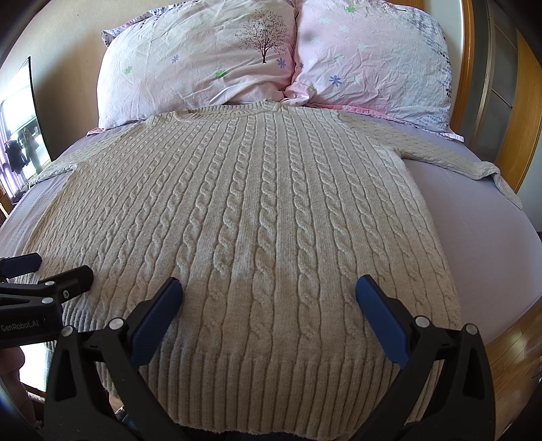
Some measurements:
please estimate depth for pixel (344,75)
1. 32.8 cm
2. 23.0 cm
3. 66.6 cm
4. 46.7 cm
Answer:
1.
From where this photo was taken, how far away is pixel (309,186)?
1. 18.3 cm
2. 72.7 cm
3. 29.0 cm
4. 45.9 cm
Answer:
1.
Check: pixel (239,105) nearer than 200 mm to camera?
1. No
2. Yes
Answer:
1.
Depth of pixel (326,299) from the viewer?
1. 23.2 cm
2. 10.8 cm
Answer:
2.
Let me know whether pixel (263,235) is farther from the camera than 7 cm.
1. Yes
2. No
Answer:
1.
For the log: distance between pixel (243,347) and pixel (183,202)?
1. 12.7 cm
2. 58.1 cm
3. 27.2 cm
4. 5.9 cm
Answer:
1.
